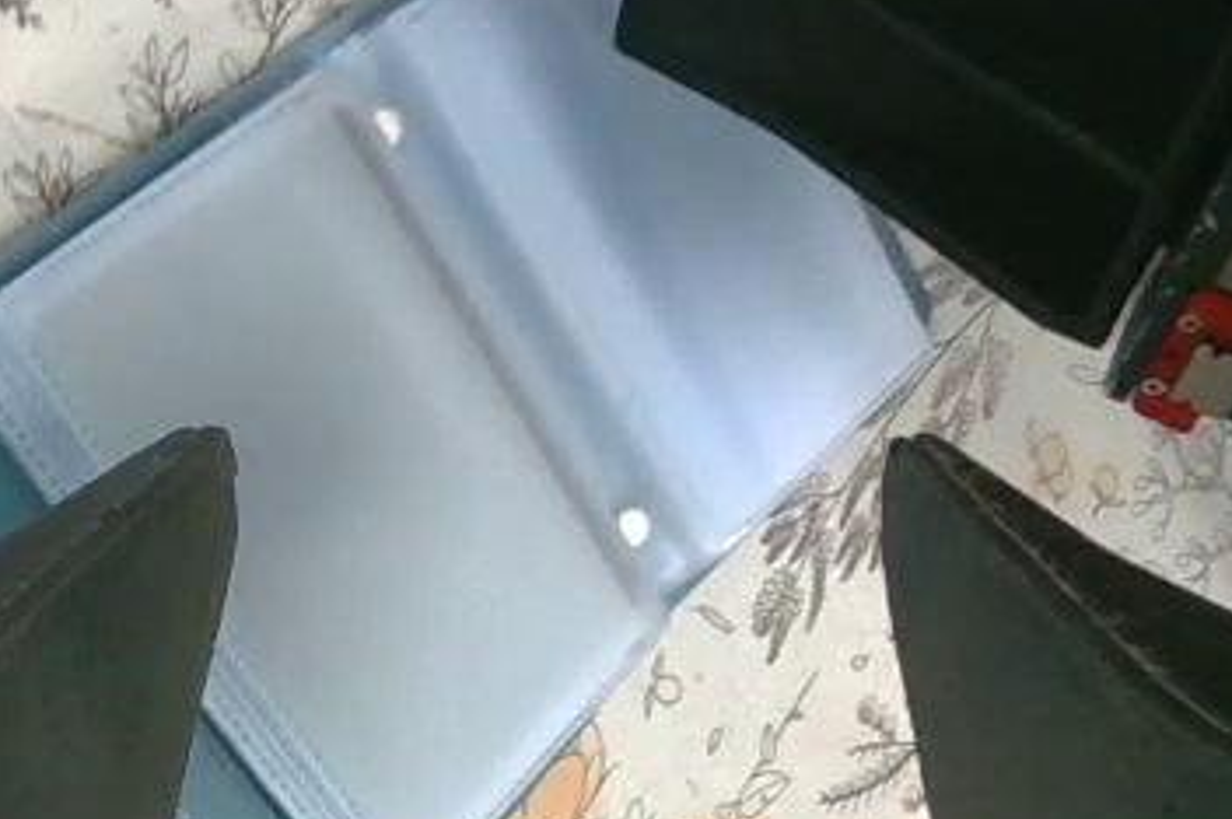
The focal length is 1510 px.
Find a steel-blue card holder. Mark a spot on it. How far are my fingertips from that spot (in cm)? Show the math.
Where the fingertips would meet: pixel (559, 458), depth ≈ 14.9 cm
Steel-blue card holder: pixel (526, 313), depth ≈ 21.8 cm
Forward = object depth - fingertip depth = 21.8 - 14.9 = 6.9 cm
Right of the fingertips ≈ -0.6 cm
Down from the fingertips ≈ -1.2 cm
Total distance = sqrt(forward^2 + right^2 + down^2) = sqrt(6.9^2 + (-0.6)^2 + (-1.2)^2) = 7.0 cm
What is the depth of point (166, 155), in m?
0.190
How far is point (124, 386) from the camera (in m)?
0.182
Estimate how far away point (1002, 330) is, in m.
0.299
